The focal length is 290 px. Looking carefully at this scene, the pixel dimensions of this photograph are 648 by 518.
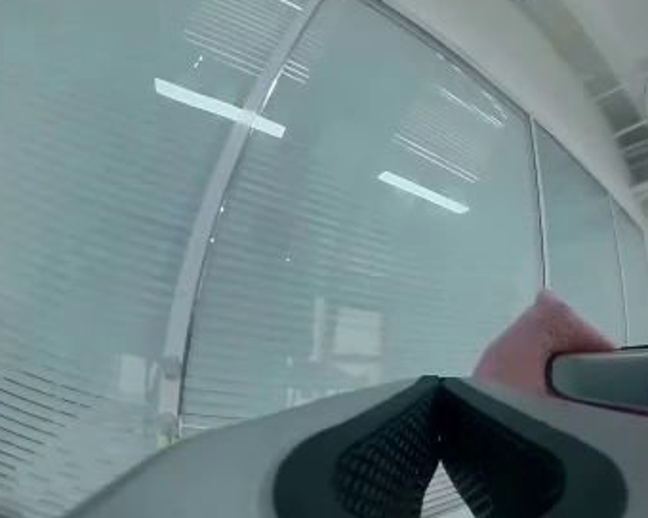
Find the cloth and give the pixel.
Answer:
(538, 341)

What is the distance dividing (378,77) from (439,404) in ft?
3.161

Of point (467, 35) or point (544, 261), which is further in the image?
point (467, 35)

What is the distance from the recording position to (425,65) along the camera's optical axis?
35.95 inches

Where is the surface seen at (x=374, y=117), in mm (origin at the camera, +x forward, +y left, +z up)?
(770, -126, 410)

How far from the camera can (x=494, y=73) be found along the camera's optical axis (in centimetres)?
106.9

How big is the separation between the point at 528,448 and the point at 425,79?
114.2cm

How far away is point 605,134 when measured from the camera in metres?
1.658

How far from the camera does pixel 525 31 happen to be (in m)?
1.368

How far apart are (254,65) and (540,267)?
1.191 metres

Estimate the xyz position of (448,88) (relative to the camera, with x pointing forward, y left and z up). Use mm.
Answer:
(929, -442, 671)

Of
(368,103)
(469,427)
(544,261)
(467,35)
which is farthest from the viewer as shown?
(467,35)

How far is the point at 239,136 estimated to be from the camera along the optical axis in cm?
62.7

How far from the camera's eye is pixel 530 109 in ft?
3.774

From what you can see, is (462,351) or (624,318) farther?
(624,318)

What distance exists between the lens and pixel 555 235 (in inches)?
39.67

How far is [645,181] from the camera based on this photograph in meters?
1.701

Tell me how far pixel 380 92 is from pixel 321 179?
1.271 feet
